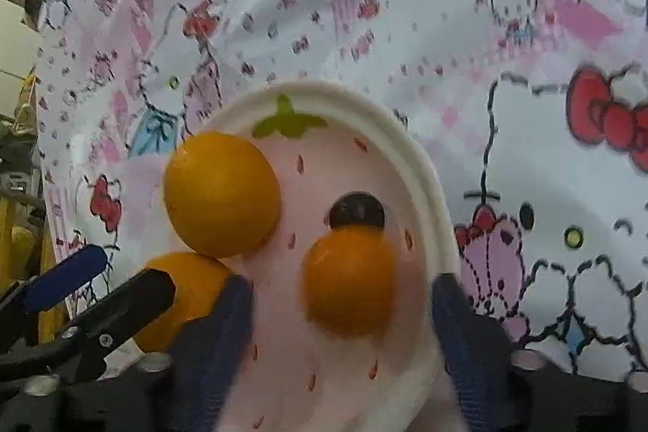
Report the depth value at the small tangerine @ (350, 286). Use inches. 5.7 inches from the camera.
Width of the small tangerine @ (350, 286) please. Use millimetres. About 36 millimetres.
